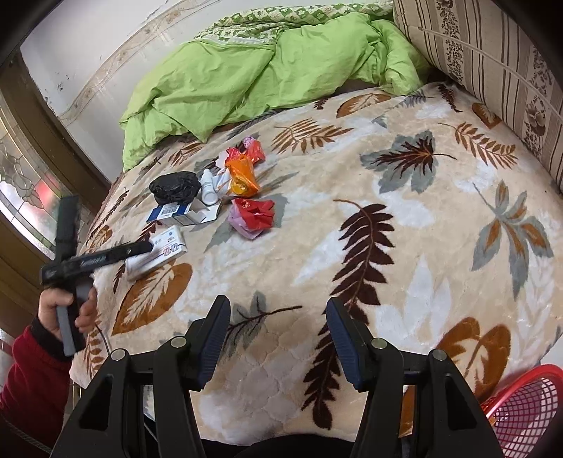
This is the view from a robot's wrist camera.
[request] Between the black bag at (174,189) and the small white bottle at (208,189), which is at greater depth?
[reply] the small white bottle
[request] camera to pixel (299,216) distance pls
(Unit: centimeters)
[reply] 26.1 cm
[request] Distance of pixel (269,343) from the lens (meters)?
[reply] 0.181 m
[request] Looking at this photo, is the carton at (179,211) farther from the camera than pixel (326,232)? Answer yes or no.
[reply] yes
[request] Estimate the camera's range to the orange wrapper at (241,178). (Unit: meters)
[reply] 0.286 m
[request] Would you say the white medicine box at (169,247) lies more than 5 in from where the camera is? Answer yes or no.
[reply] yes
